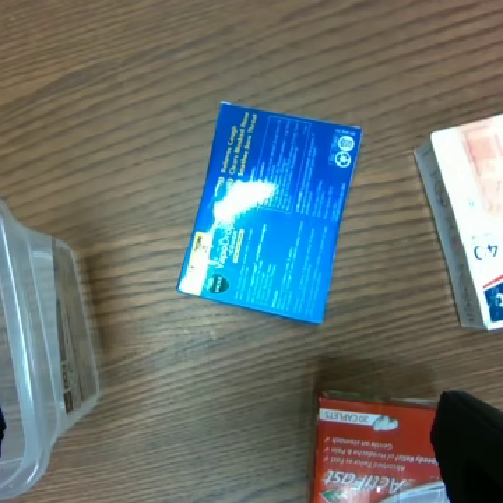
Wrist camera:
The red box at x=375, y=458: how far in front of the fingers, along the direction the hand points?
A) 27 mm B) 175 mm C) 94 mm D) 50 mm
C
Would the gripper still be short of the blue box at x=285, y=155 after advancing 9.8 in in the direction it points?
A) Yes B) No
B
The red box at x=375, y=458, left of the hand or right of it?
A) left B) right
B
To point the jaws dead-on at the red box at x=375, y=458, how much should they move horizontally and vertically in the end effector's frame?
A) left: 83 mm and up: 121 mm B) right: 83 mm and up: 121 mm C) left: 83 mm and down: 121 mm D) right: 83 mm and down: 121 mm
D
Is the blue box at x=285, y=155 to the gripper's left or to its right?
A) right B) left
A
